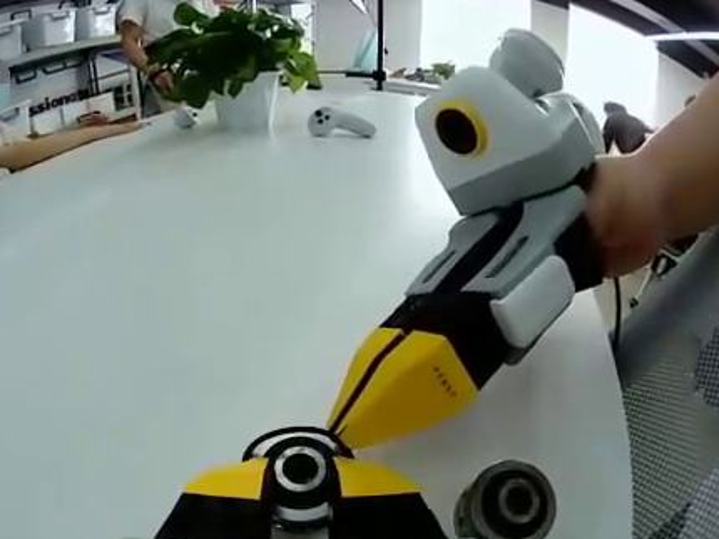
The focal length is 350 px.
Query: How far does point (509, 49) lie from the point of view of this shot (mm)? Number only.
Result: 131
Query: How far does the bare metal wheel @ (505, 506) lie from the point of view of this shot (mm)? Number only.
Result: 106
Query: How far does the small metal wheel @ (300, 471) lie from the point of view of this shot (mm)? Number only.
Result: 116
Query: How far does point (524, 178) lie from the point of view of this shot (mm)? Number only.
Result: 141
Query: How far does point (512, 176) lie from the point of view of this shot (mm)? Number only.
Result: 144
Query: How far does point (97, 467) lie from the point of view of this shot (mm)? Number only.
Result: 112
